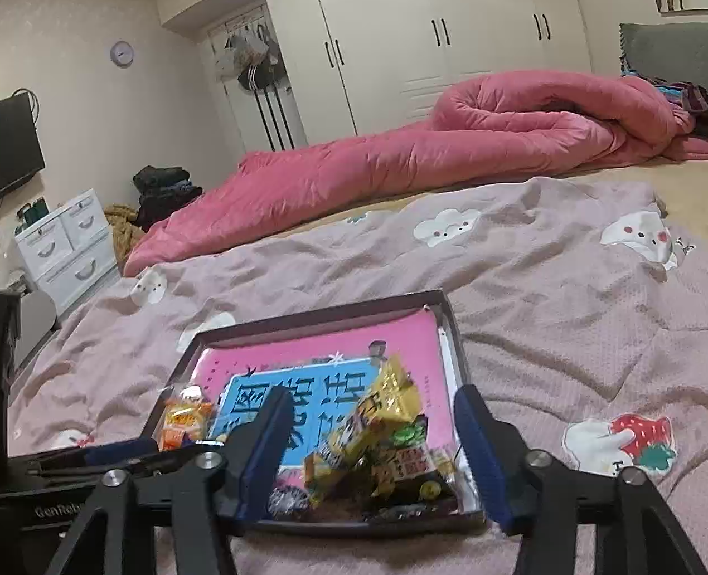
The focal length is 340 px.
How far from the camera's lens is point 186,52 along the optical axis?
2.46 m

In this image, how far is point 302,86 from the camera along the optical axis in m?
2.33

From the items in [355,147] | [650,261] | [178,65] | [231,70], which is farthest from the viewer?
[231,70]

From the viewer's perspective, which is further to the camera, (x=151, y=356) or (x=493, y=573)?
(x=151, y=356)

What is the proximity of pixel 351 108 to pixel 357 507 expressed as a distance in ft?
8.81

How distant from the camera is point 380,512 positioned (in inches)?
6.15

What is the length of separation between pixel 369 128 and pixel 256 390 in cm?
253.1

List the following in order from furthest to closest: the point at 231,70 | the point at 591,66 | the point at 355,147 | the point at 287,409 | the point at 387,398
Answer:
the point at 231,70, the point at 591,66, the point at 355,147, the point at 387,398, the point at 287,409

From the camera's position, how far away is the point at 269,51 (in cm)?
264.2

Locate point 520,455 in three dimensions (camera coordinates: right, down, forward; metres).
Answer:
(0.045, 0.046, 0.078)

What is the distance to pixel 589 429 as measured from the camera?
7.57 inches

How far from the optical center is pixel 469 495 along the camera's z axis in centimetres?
16.9

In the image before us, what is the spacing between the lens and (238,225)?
0.74 metres

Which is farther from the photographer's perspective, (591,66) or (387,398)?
(591,66)

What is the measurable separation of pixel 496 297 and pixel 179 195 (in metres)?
2.23

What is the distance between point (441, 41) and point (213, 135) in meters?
2.27

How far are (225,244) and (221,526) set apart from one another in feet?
2.41

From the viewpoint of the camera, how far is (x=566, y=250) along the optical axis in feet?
1.17

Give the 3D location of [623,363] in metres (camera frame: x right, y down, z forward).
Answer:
(0.221, 0.061, 0.212)

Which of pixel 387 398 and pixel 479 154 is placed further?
pixel 479 154

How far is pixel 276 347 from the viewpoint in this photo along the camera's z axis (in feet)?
1.25

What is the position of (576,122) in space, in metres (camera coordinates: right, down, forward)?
(0.537, -0.417, 0.642)

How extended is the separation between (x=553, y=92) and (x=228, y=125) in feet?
10.78
